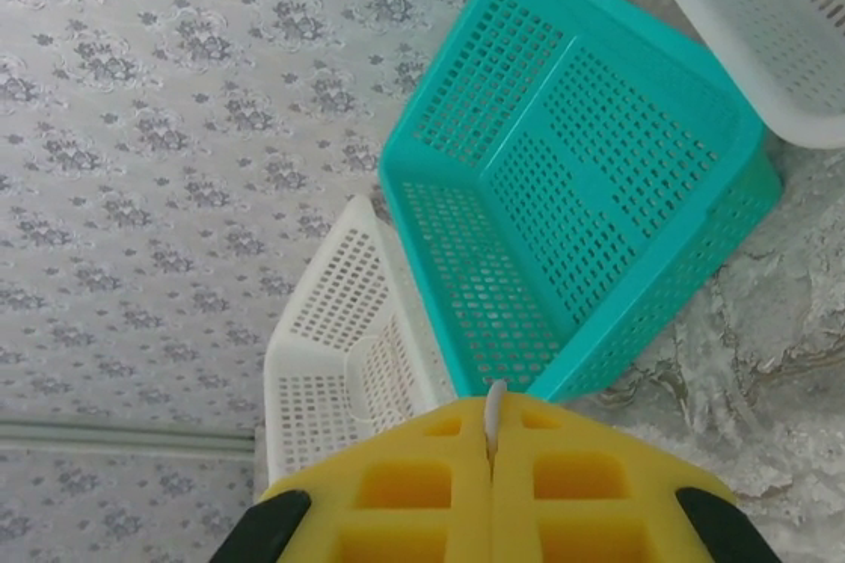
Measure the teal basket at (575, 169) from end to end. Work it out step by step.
True size: about 26.2 cm
Edges: (454, 382), (667, 27)
Apparent size = sqrt((667 - 454)^2 + (382 - 27)^2) = 414 px
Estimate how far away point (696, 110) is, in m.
0.416
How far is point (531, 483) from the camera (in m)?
0.066
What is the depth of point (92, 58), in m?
0.521
